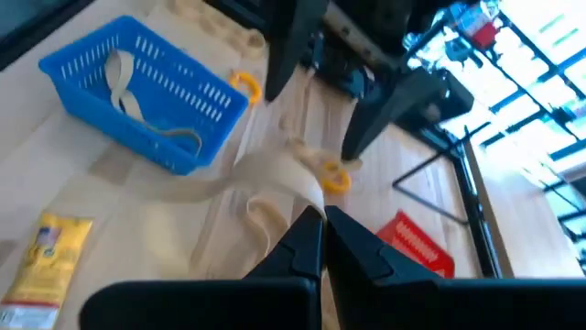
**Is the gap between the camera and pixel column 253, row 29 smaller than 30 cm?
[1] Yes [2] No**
2

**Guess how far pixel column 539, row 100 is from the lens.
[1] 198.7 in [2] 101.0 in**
2

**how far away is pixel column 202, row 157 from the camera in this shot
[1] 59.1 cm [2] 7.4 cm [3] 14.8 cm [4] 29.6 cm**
4

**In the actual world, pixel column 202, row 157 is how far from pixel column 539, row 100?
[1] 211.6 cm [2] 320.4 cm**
2

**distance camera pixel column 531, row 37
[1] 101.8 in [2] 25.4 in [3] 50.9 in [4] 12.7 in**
1

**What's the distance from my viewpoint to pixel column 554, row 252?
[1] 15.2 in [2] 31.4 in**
1

